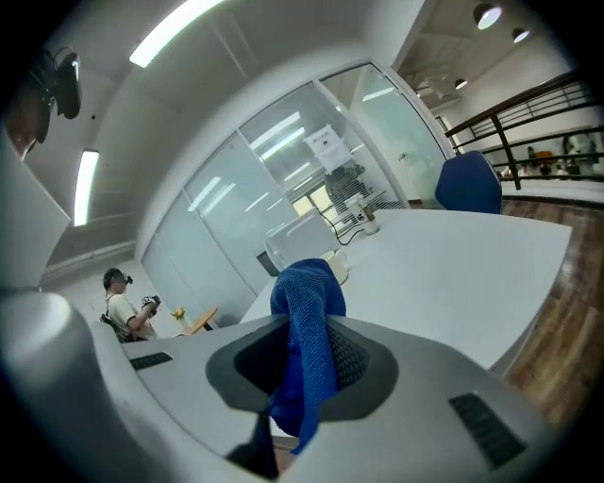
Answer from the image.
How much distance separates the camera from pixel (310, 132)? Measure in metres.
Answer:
About 1.317 metres.
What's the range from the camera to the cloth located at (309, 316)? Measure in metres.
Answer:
About 0.081 metres.
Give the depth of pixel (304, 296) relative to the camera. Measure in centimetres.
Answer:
About 8.8 centimetres.
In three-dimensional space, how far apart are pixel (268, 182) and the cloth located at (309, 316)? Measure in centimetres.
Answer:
About 161.4 centimetres.
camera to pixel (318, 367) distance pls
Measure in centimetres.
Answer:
About 6.8 centimetres.
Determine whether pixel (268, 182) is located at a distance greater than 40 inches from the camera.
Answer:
Yes.
